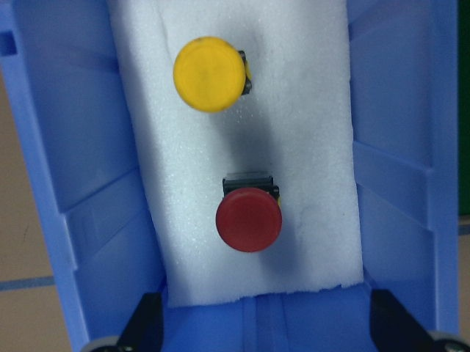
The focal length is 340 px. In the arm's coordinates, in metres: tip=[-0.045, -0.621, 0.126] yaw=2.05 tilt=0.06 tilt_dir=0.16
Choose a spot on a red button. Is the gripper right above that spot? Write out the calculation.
Red button: at (248, 218)
Going straight down, the gripper lands at: (256, 224)
Gap right in the picture ≈ -0.006 m
Gap up in the picture ≈ 0.028 m
Picture right, in the arm's axes = (cos(yaw), sin(yaw)) = (cos(2.05), sin(2.05)) = (-0.461, 0.887)
Picture up, in the arm's axes = (-sin(yaw), cos(yaw)) = (-0.887, -0.461)
Move = gap right · picture right + gap up · picture up = -0.006 · (-0.461, 0.887) + 0.028 · (-0.887, -0.461) = (-0.022, -0.018) m
Goal = tip + move = (-0.045, -0.621) + (-0.022, -0.018) = (-0.067, -0.639) m
Length of the move = √((-0.022)² + (-0.018)²) = 0.028 m
Lined up (within 0.02 m)? 0.028 ≥ 0.02, so no
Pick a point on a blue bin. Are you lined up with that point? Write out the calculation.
Blue bin: at (61, 67)
Going straight down, the gripper lands at: (256, 224)
Gap right in the picture ≈ -0.105 m
Gap up in the picture ≈ 0.113 m
Picture right, in the arm's axes = (cos(yaw), sin(yaw)) = (cos(2.05), sin(2.05)) = (-0.461, 0.887)
Picture up, in the arm's axes = (-sin(yaw), cos(yaw)) = (-0.887, -0.461)
Move = gap right · picture right + gap up · picture up = -0.105 · (-0.461, 0.887) + 0.113 · (-0.887, -0.461) = (-0.052, -0.145) m
Goal = tip + move = (-0.045, -0.621) + (-0.052, -0.145) = (-0.097, -0.766) m
Length of the move = √((-0.052)² + (-0.145)²) = 0.154 m
Lined up (within 0.02 m)? 0.154 ≥ 0.02, so no
